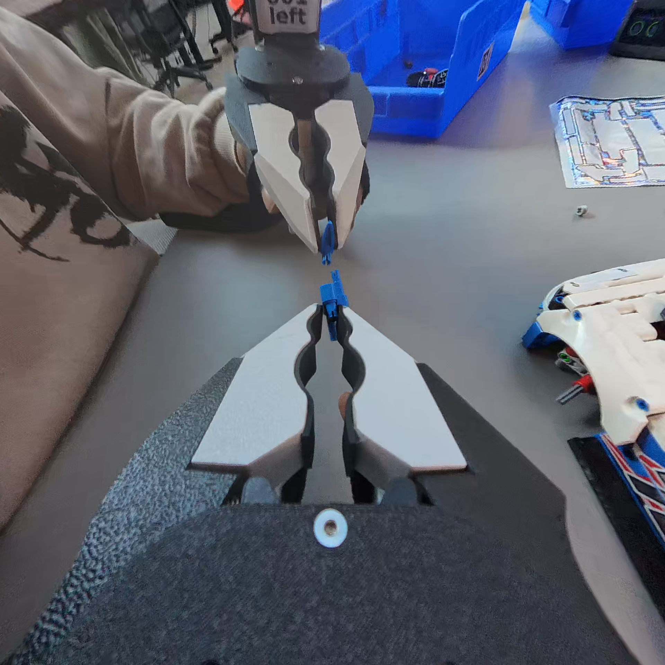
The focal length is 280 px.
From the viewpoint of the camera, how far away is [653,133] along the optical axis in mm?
272

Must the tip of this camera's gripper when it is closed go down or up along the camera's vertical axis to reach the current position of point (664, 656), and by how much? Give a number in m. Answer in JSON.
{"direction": "down", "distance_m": 0.143}

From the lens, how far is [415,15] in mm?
457

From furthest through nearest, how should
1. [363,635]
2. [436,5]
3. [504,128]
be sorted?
[436,5] → [504,128] → [363,635]

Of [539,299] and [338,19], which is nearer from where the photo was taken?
[539,299]

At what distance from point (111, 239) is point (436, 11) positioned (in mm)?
588

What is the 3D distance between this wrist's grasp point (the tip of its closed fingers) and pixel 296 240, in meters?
0.164

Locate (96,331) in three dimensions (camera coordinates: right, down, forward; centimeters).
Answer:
(-19.9, 0.0, 23.5)

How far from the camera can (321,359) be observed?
0.693ft

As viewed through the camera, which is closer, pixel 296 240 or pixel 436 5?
pixel 296 240

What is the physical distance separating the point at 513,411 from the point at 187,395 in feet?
0.741

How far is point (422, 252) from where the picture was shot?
248mm

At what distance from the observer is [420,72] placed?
0.393 meters

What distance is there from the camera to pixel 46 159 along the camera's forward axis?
235 millimetres

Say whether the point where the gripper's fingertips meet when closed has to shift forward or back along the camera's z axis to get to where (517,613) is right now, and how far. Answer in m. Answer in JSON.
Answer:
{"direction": "back", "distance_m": 0.112}

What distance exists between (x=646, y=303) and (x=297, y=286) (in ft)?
0.732

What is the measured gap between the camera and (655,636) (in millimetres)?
113

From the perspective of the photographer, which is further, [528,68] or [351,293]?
[528,68]

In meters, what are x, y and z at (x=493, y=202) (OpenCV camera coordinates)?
(0.152, -0.123, 0.264)

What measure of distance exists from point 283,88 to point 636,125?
1.188ft

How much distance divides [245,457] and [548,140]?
0.417 meters

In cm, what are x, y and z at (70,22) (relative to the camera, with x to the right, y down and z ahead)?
(-44.0, -52.0, 46.8)

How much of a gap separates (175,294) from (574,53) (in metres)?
0.617

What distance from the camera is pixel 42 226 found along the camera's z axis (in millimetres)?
220

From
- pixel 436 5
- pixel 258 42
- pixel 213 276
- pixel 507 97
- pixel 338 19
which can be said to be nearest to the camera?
pixel 258 42

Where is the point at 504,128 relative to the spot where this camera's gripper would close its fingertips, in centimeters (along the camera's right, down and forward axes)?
(20.0, -22.3, 17.2)

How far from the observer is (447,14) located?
0.437 metres
